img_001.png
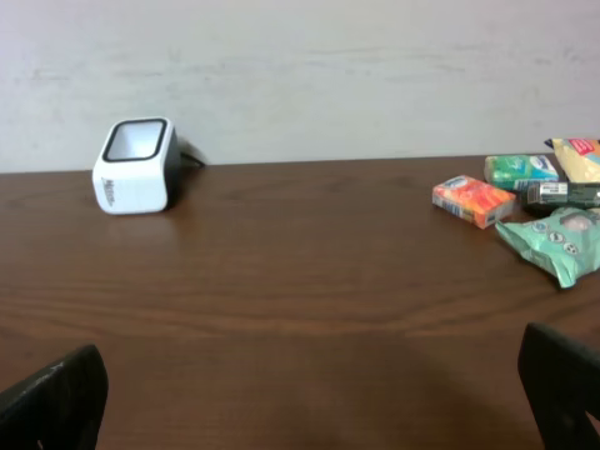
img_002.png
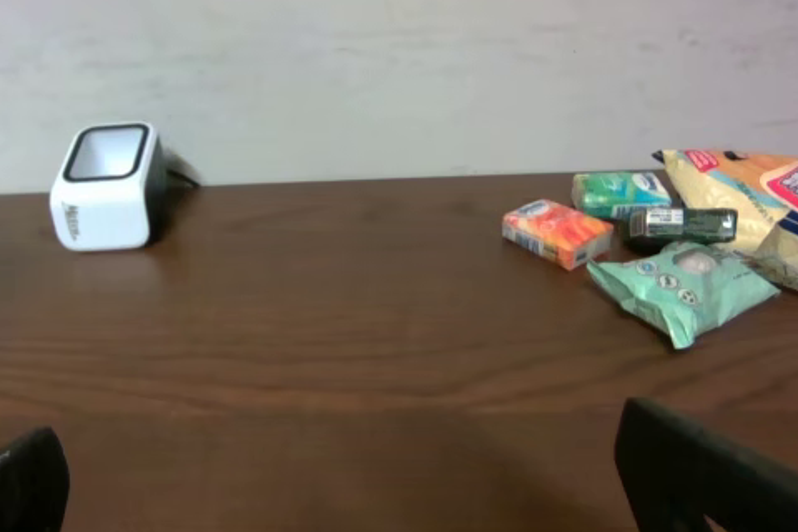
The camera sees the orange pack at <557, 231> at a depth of 42.7 centimeters.
